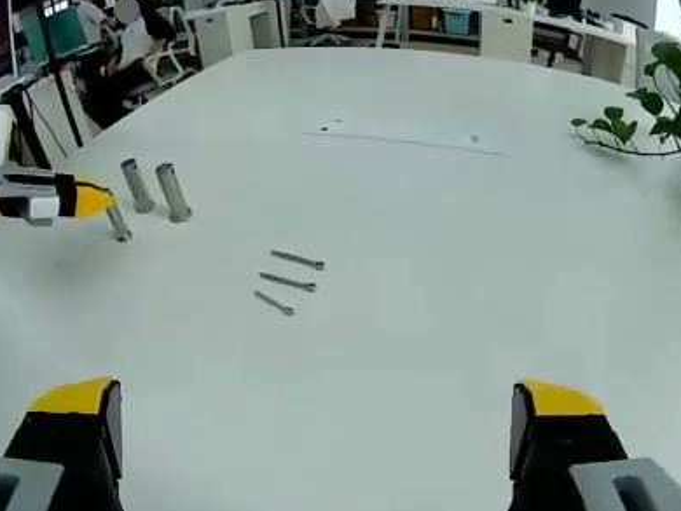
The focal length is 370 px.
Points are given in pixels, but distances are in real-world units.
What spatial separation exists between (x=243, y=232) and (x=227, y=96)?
0.458m

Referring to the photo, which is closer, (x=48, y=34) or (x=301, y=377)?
(x=301, y=377)

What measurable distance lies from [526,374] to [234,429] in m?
0.201

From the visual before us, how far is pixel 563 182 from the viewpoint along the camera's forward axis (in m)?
0.404

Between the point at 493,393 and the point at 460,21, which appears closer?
the point at 493,393

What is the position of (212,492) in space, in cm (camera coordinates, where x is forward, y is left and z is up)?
(18.1, 7.2, -14.6)

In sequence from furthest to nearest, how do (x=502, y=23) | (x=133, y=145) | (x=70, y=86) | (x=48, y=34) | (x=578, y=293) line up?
(x=502, y=23)
(x=70, y=86)
(x=48, y=34)
(x=133, y=145)
(x=578, y=293)

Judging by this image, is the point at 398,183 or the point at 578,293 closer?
the point at 578,293

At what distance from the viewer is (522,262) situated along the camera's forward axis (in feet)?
1.019

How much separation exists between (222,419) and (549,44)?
3936 millimetres

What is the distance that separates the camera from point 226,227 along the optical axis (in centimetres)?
36.5

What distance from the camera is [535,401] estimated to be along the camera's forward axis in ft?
0.325

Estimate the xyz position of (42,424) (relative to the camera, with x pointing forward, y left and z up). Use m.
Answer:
(0.065, 0.074, -0.047)

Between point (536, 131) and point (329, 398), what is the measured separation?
20.21 inches

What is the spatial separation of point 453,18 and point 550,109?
433.9 cm

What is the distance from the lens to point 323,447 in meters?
0.206

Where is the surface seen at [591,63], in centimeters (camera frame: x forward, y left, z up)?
(242.8, -232.1, 162.2)

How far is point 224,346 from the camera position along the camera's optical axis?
0.857 feet

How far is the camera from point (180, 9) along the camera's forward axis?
2.622 m

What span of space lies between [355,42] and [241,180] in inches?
175.92

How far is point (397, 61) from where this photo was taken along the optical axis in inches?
31.77

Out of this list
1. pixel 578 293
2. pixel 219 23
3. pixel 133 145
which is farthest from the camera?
pixel 219 23

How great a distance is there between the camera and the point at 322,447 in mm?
206
